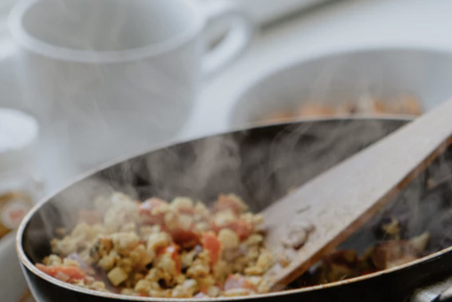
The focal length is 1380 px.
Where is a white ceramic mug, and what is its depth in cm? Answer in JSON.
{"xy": [118, 62], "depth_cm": 76.5}
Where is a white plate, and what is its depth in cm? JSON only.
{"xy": [431, 88], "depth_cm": 89.3}
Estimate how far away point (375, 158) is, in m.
0.676
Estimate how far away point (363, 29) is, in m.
1.002
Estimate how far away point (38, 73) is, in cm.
78.0
